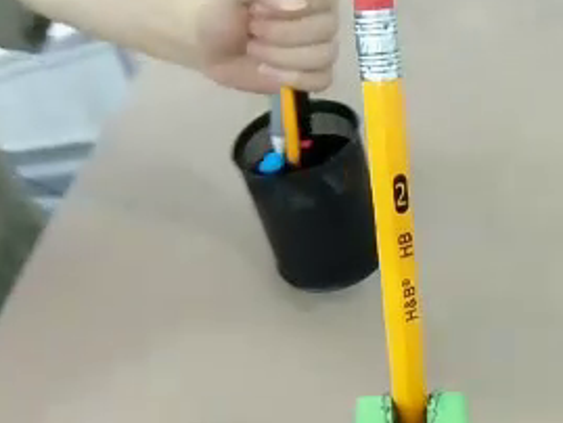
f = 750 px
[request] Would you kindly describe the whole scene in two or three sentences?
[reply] A black mesh cup stands on a plain beige surface, and a hand reaching in from the top holds several pens or pencils in it. In the foreground, a yellow pencil with a pink eraser stands upright between green gripper tips. The background at the left is blurry, with some pale grey and white shapes.
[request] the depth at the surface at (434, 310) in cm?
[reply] 45.9
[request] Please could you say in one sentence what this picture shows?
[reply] A green-tipped gripper holds up a yellow pencil while a person's hand grasps some writing tools in a black cup on a pale surface.
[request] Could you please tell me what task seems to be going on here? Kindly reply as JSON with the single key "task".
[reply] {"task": "putting pencils and pens into a cup or taking them out of it"}
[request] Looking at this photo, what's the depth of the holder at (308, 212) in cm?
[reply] 45.5
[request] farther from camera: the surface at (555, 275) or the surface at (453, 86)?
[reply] surface at (453, 86)
